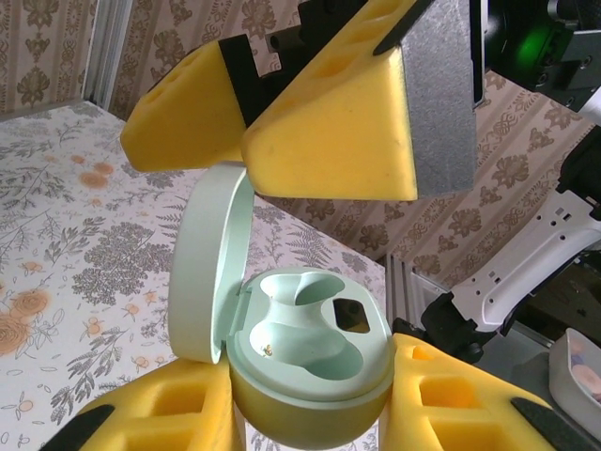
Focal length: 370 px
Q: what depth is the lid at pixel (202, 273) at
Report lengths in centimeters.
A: The depth is 7.1 centimeters.
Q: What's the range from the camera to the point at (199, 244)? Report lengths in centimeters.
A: It's 7.2 centimeters away.
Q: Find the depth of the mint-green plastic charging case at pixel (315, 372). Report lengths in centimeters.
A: The mint-green plastic charging case at pixel (315, 372) sits about 8.0 centimeters away.
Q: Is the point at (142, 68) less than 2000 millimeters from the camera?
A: yes
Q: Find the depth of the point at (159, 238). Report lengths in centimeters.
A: The depth is 53.4 centimeters.
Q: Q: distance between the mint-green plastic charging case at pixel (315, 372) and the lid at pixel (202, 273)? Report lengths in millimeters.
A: approx 33 millimeters
